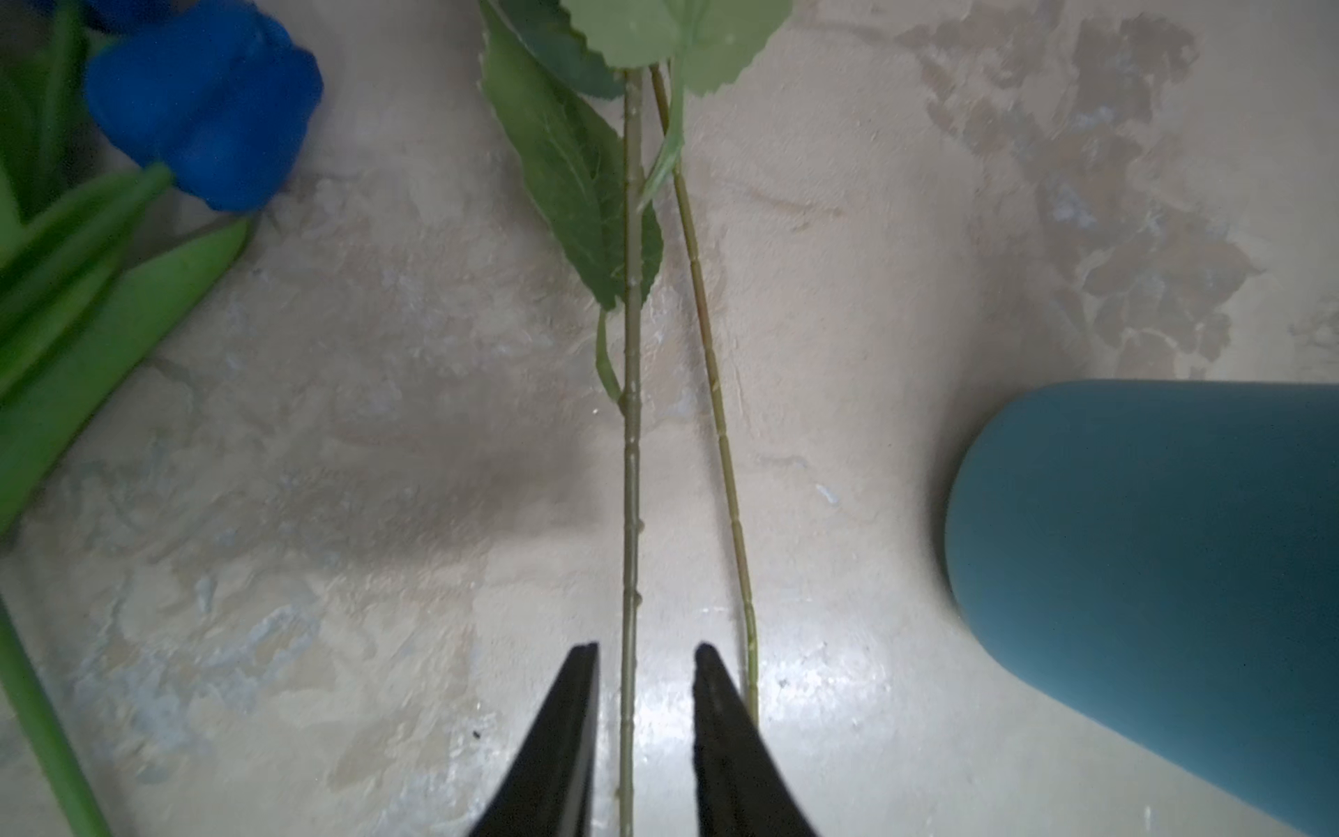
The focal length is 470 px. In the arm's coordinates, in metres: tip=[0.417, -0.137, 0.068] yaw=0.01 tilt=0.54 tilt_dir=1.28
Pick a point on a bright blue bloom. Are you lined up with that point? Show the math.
Bright blue bloom: at (202, 94)
Going straight down, the gripper lands at: (609, 588)
Gap right in the image ≈ -0.095 m
Gap up in the image ≈ 0.117 m
Image right, in the arm's axes = (cos(yaw), sin(yaw)) = (cos(0.01), sin(0.01)) = (1.000, 0.010)
Image up, in the arm's axes = (-sin(yaw), cos(yaw)) = (-0.010, 1.000)
Move = gap right * image right + gap up * image up = -0.095 * (1.000, 0.010) + 0.117 * (-0.010, 1.000) = (-0.096, 0.116) m
Target = tip + move = (0.417, -0.137) + (-0.096, 0.116) = (0.321, -0.021) m
Length of the move = sqrt((-0.096)^2 + 0.116^2) = 0.151 m
Lined up (within 0.02 m)? 0.151 >= 0.02, so no
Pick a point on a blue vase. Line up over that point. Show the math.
Blue vase: at (1141, 538)
Going straight down, the gripper lands at: (609, 588)
Gap right in the image ≈ 0.118 m
Gap up in the image ≈ 0.022 m
Image right, in the arm's axes = (cos(yaw), sin(yaw)) = (cos(0.01), sin(0.01)) = (1.000, 0.010)
Image up, in the arm's axes = (-sin(yaw), cos(yaw)) = (-0.010, 1.000)
Move = gap right * image right + gap up * image up = 0.118 * (1.000, 0.010) + 0.022 * (-0.010, 1.000) = (0.118, 0.023) m
Target = tip + move = (0.417, -0.137) + (0.118, 0.023) = (0.535, -0.114) m
Length of the move = sqrt(0.118^2 + 0.023^2) = 0.120 m
Lined up before moving (within 0.02 m)? 0.120 >= 0.02, so no
